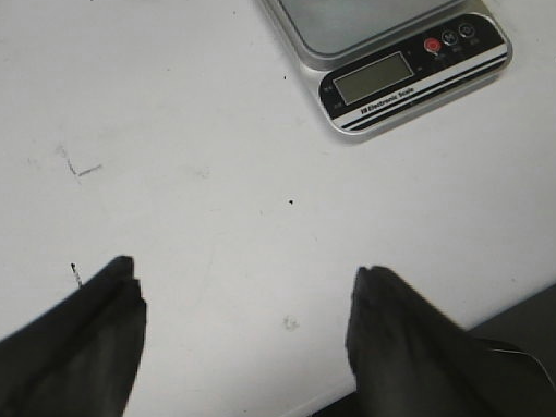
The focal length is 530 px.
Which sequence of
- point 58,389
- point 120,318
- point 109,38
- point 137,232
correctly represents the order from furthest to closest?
1. point 109,38
2. point 137,232
3. point 120,318
4. point 58,389

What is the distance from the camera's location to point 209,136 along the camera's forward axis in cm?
38.1

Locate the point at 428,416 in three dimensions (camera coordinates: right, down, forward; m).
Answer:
(0.024, 0.033, 0.088)

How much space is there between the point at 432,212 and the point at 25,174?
0.928ft

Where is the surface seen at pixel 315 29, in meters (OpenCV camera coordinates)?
(0.026, -0.124, 0.365)

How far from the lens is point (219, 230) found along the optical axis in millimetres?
364

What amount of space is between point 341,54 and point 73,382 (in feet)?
1.043

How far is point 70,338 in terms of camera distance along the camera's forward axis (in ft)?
0.271

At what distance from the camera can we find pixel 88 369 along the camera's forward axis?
8.9cm

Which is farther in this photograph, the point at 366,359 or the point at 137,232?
the point at 137,232

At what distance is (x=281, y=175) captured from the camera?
0.375 m

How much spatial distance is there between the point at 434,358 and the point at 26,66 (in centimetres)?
39.2

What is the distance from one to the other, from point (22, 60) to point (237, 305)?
0.243 metres

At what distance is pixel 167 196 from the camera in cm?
36.9

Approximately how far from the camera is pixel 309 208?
0.370 meters

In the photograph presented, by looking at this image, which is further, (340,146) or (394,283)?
(340,146)

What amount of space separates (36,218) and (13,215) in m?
0.016

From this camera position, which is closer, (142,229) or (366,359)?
(366,359)

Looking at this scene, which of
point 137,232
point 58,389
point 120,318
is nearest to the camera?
point 58,389

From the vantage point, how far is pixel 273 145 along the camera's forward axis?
38.1 cm

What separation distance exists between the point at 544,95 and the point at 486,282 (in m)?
0.148

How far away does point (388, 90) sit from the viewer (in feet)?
1.223

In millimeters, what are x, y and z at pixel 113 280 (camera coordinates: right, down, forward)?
(-32, 14, 105)
